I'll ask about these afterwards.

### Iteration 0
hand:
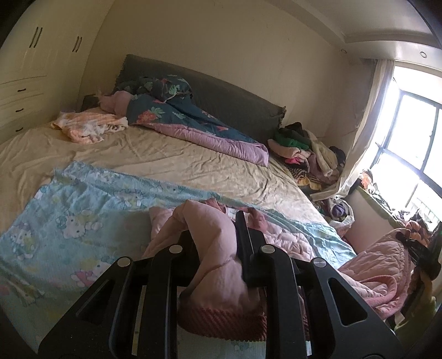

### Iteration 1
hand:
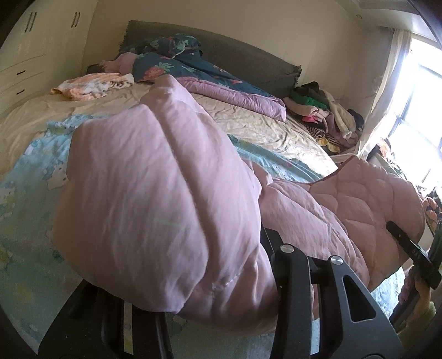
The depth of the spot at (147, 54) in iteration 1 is 3.2 feet.
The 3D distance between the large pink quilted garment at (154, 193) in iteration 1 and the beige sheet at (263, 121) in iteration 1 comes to 3.4 feet.
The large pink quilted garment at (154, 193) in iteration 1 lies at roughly 0.2 feet from the camera.
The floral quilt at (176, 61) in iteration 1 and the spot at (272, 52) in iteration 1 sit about 4.4 feet from each other.
